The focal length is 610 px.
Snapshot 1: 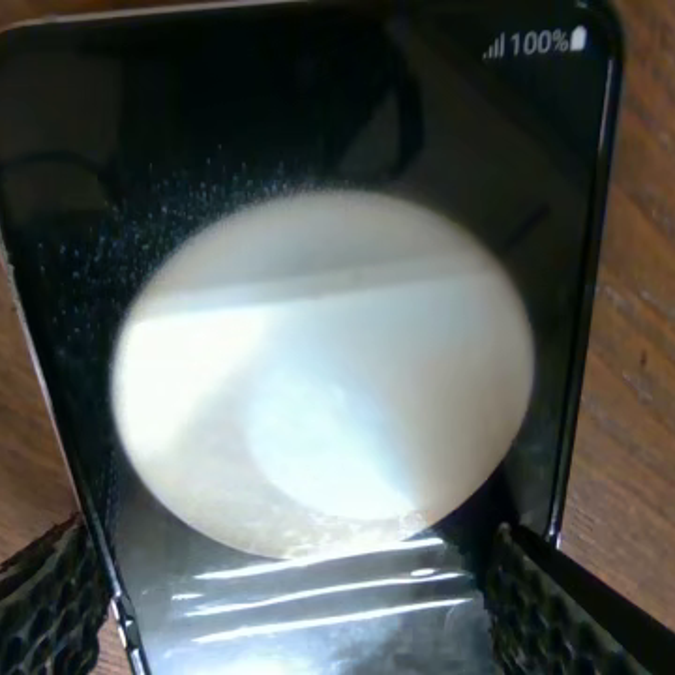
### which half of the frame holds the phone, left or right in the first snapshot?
Left.

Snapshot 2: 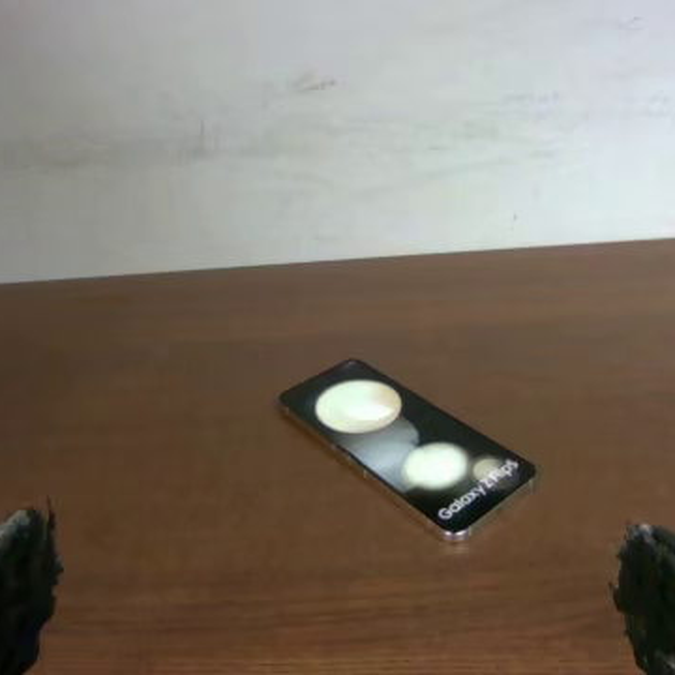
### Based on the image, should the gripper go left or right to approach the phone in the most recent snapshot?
Right.

